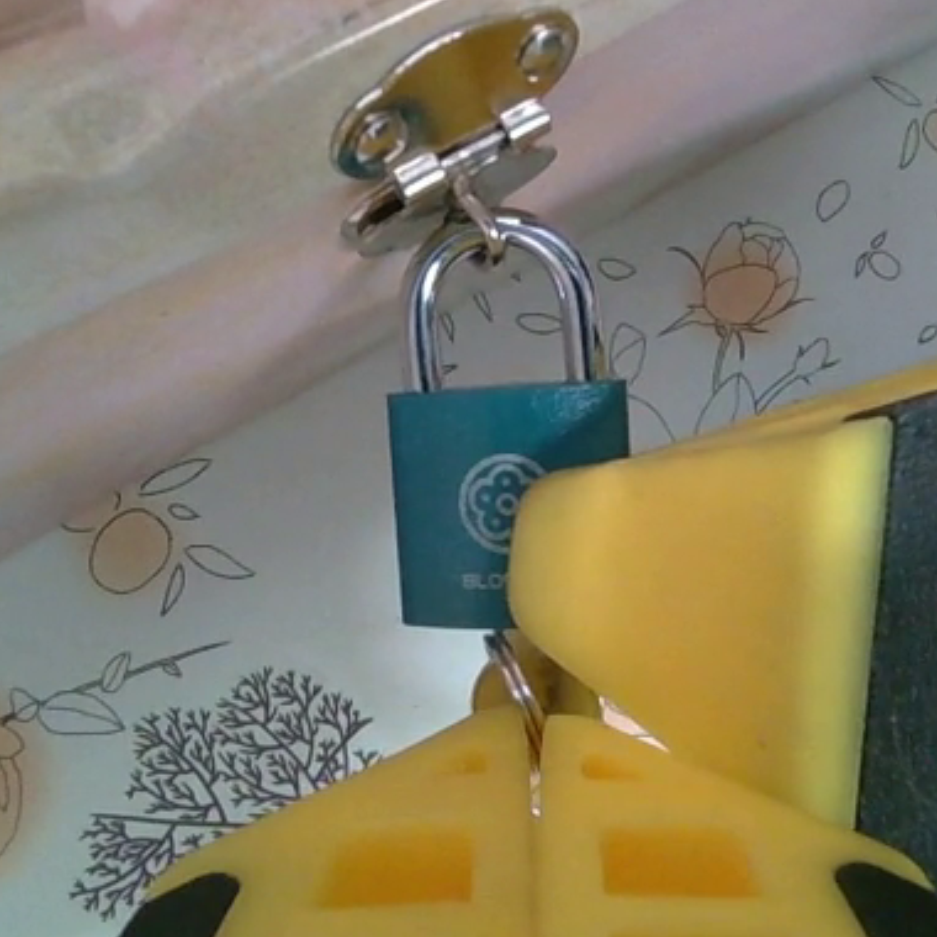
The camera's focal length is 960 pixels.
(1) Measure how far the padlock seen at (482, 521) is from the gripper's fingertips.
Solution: About 2.4 centimeters.
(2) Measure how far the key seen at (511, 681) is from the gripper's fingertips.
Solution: About 0.8 centimeters.
